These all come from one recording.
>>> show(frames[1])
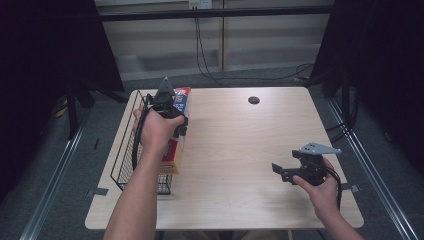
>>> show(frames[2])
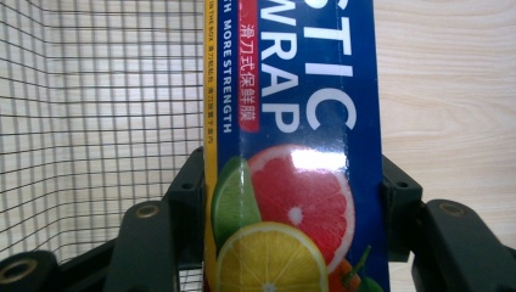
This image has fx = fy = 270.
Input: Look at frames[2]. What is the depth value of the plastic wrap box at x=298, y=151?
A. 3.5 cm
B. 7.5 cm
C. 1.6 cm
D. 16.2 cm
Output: B
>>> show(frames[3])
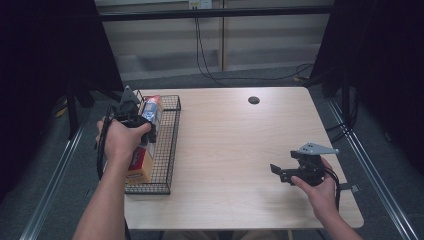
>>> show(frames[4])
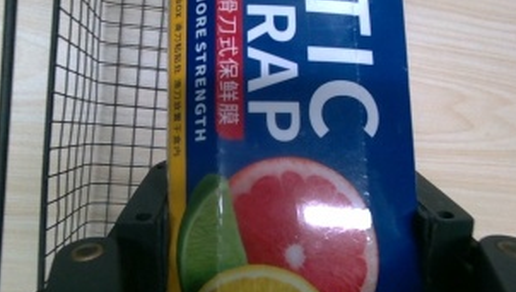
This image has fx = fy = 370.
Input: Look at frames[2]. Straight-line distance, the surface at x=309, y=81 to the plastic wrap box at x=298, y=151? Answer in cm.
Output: 2.1 cm
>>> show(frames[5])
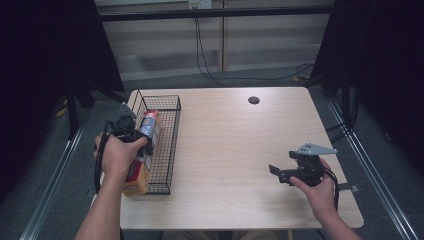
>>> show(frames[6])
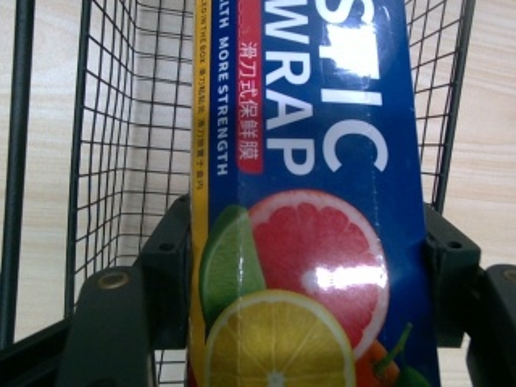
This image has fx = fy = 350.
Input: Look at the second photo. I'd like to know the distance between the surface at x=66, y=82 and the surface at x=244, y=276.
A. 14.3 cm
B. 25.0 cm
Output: B
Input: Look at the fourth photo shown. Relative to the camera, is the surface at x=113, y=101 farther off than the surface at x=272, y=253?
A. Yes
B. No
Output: A
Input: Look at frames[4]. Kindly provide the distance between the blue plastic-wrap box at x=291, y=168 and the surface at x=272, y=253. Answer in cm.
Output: 1.7 cm
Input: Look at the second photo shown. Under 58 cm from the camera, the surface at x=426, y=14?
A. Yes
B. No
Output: A
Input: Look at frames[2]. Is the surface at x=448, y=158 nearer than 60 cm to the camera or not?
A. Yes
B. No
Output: A
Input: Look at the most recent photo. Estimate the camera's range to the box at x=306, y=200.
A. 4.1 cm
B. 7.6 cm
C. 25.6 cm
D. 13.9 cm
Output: B
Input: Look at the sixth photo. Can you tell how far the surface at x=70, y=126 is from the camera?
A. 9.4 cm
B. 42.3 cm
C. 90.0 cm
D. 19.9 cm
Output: D
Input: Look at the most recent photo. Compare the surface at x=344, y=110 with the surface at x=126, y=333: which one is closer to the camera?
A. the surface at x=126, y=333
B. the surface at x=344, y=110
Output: A
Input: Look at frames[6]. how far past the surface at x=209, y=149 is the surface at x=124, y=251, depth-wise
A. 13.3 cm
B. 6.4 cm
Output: A
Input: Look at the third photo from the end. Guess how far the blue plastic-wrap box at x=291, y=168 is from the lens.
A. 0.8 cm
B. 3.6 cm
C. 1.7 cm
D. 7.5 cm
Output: D
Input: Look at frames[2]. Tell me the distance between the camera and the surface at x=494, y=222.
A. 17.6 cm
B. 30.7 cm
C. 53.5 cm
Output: B
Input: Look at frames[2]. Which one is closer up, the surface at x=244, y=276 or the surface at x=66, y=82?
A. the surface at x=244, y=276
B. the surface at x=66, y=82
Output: A
